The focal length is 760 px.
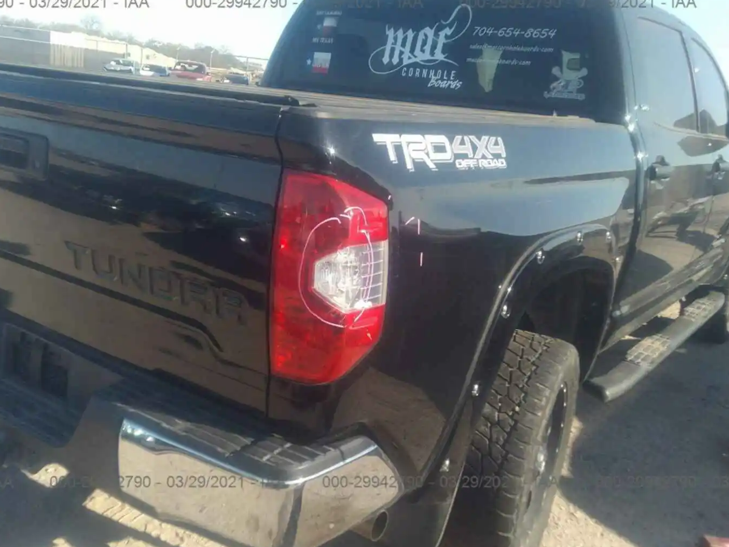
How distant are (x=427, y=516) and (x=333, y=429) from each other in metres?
0.52

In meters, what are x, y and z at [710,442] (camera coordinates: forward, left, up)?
(4.13, -1.82, -0.89)

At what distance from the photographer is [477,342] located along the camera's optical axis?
79.0 inches

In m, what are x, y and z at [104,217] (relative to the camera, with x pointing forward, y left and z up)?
(2.00, 0.70, 0.15)

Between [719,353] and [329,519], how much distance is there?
15.7 ft

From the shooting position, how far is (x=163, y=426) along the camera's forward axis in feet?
5.74

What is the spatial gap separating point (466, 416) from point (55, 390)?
4.13ft

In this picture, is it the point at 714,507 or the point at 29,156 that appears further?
the point at 714,507

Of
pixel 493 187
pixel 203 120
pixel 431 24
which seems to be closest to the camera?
pixel 203 120

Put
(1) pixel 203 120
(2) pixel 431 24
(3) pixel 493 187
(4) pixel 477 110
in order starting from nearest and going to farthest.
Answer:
(1) pixel 203 120
(3) pixel 493 187
(4) pixel 477 110
(2) pixel 431 24

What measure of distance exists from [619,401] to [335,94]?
2.46m

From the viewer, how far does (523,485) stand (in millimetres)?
2425

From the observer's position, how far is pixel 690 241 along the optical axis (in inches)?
162

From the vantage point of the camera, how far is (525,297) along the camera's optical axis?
226 centimetres

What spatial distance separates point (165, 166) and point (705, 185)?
3.17 meters

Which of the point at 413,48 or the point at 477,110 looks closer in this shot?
the point at 477,110

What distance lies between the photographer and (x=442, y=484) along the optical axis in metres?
2.13

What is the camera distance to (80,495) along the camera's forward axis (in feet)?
9.77

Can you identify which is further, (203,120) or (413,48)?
(413,48)

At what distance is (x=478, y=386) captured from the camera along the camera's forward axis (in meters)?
2.11

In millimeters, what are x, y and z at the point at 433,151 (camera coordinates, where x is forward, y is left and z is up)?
(1926, -171, 305)

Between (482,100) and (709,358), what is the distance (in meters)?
3.16

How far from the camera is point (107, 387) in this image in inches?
77.3
